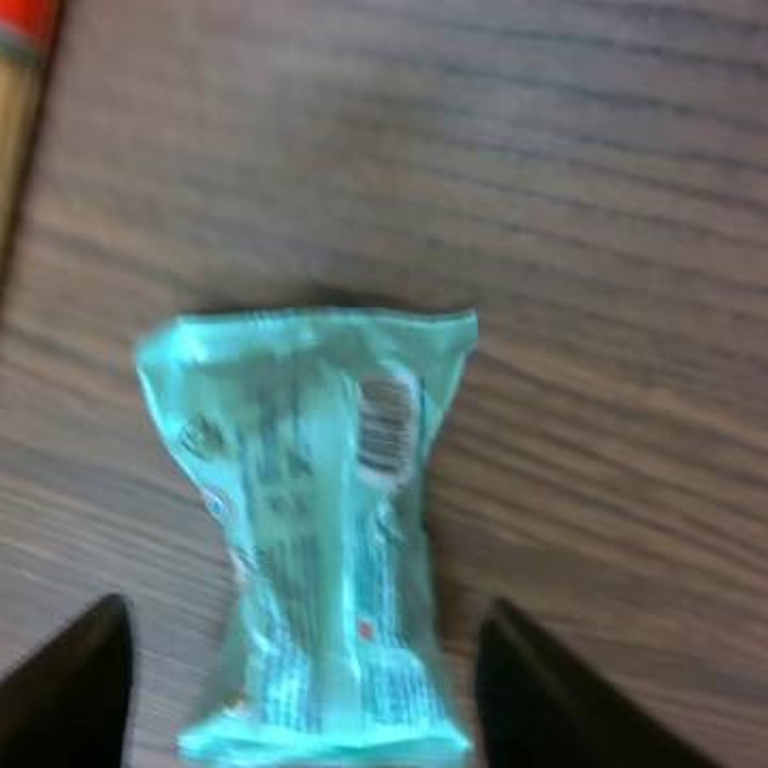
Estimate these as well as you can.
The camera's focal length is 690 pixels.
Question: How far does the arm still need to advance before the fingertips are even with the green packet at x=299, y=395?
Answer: 0.074 m

